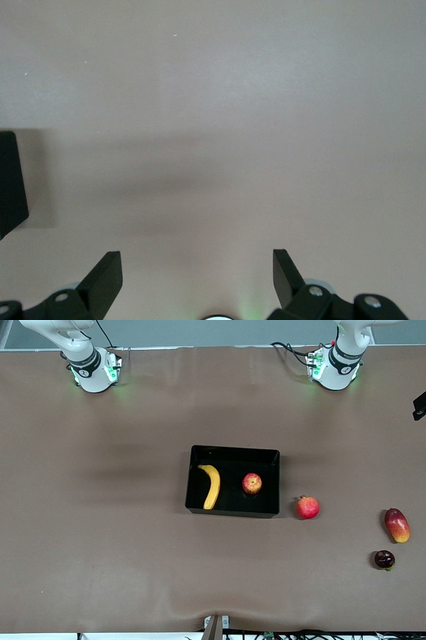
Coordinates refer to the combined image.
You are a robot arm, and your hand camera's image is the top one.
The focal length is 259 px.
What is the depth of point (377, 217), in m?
0.646
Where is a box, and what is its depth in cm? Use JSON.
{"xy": [10, 180], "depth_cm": 58.6}
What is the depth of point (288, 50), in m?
0.563
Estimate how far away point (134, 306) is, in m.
0.717
